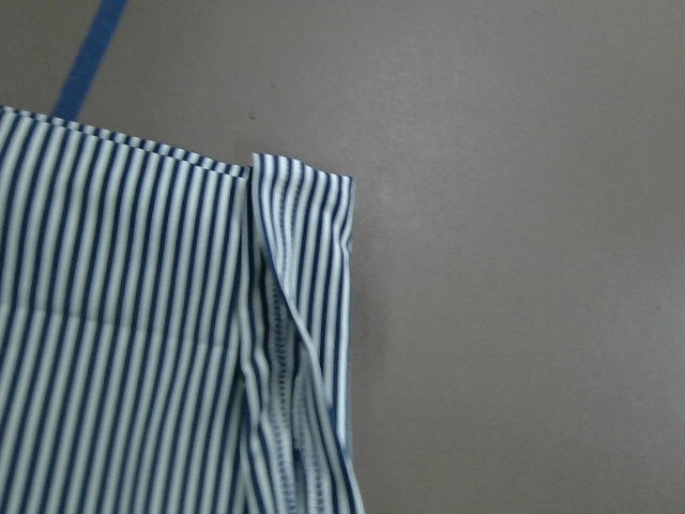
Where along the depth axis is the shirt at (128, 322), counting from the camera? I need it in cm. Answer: 19.6 centimetres
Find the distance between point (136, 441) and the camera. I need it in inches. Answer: 7.5 inches
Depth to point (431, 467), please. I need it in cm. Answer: 22.7 centimetres
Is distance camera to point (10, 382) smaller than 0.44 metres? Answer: Yes
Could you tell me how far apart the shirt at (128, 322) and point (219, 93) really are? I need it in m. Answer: 0.114 metres
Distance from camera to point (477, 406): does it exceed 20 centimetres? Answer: Yes
